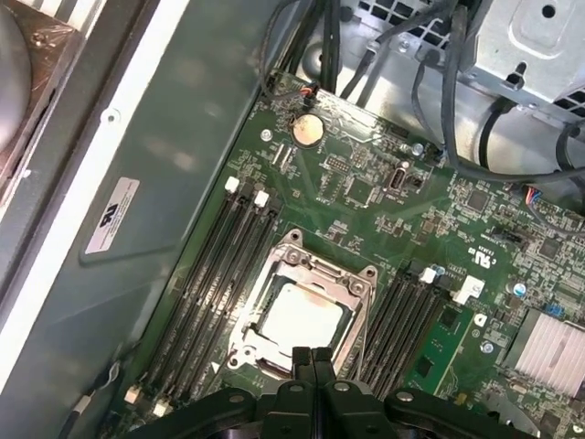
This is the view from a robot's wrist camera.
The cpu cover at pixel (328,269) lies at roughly 9.3 in from the camera.
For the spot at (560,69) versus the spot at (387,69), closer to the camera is the spot at (560,69).
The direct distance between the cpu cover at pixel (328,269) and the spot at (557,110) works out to 7.7 in.
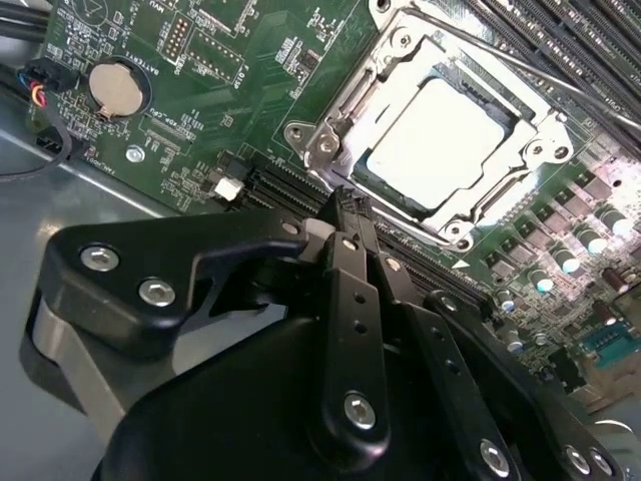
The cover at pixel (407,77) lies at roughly 5.6 in from the camera.
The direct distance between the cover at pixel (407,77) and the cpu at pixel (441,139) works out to 1.1 in.
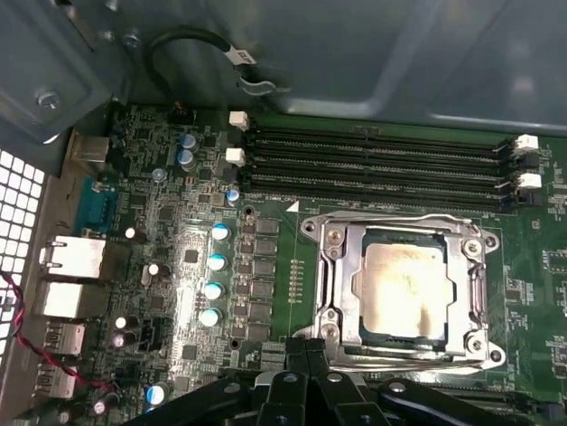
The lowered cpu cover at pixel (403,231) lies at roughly 7.1 in from the camera.
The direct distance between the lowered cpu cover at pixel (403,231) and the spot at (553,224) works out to 3.2 in.
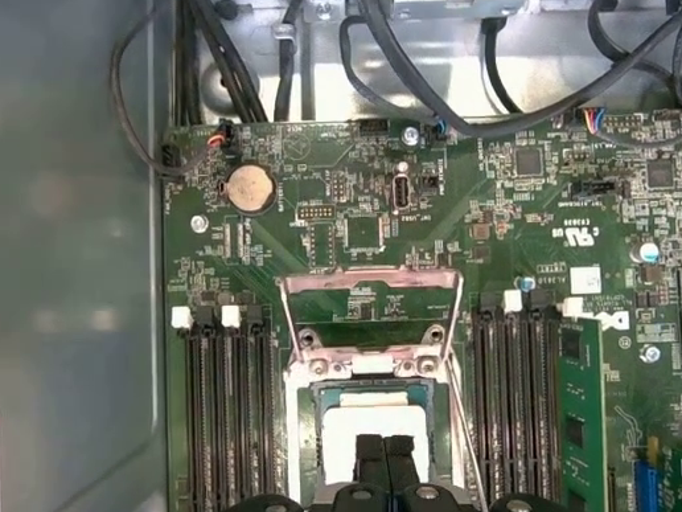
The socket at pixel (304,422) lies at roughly 8.9 in from the camera.
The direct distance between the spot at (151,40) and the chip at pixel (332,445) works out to 7.5 in.
